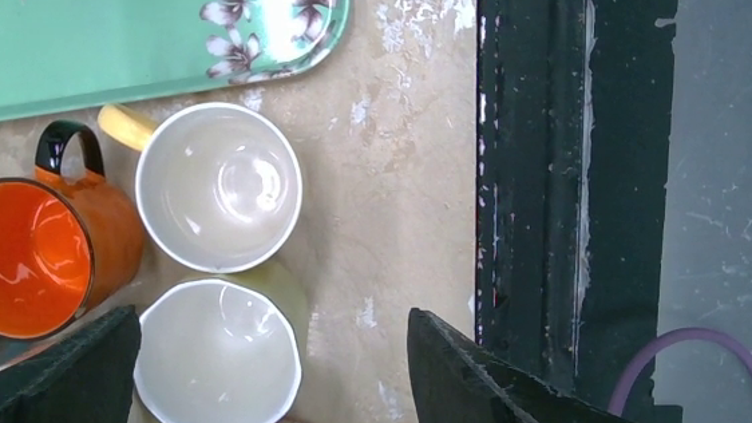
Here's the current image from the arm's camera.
If the photo were rotated 180 degrees, which side would the tray at column 83, row 3 end up on, left or right?
1) right 2) left
-> 1
Measuring x from the photo's centre, increasing to the left, is the mug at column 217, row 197's horizontal error negative or positive?
1) positive 2) negative
-> 1
